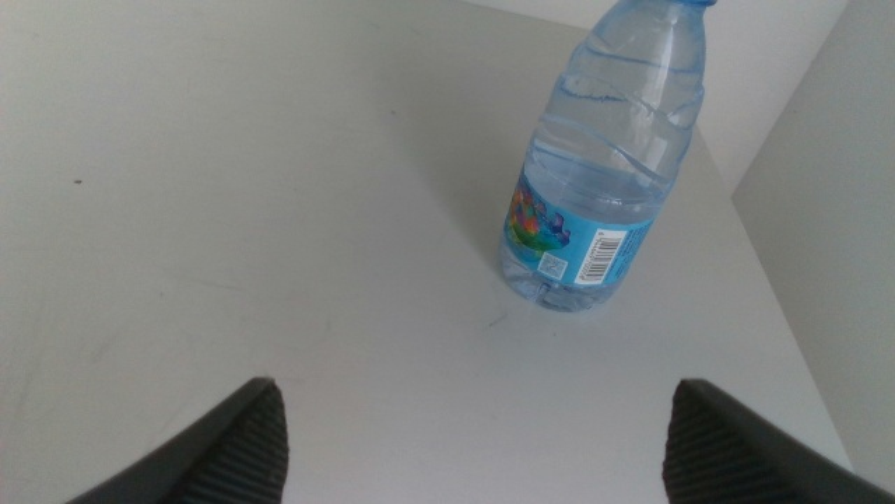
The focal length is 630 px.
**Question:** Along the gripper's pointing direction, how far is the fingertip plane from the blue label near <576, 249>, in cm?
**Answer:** About 15.8 centimeters, forward only.

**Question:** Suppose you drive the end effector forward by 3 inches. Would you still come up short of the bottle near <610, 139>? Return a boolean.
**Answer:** True

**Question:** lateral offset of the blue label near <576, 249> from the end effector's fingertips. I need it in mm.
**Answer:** Something like 49 millimeters to the right.

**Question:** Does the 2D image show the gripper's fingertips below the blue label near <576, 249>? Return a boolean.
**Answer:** True.

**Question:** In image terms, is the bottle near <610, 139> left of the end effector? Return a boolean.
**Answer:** False

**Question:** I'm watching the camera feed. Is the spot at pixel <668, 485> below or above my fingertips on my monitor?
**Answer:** In the camera image, the spot at pixel <668, 485> is below the fingertips.

